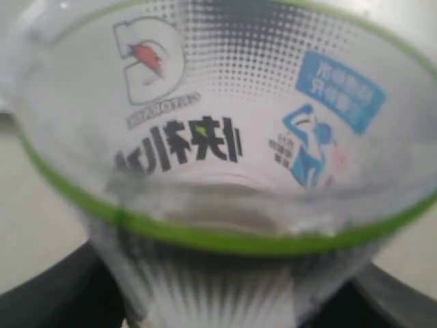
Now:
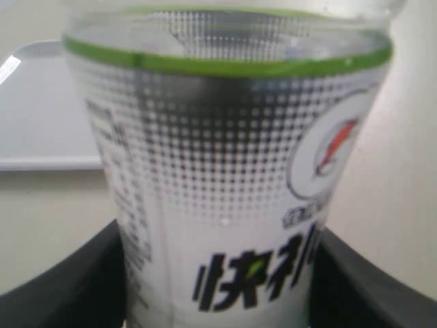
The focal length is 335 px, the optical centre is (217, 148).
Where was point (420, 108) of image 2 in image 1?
out of view
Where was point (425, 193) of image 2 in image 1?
out of view
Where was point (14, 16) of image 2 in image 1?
out of view
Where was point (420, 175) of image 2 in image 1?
out of view
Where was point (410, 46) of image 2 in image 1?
out of view
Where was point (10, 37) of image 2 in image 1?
out of view
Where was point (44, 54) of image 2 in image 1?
out of view
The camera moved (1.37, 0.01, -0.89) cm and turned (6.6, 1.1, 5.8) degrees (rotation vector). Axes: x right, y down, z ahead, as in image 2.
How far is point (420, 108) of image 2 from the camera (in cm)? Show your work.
Same point in image 1: out of view, so can't triangulate
Depth by eye ≈ 27.4 cm
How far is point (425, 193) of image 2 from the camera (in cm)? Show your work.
Same point in image 1: out of view, so can't triangulate
Depth by eye ≈ 21.9 cm
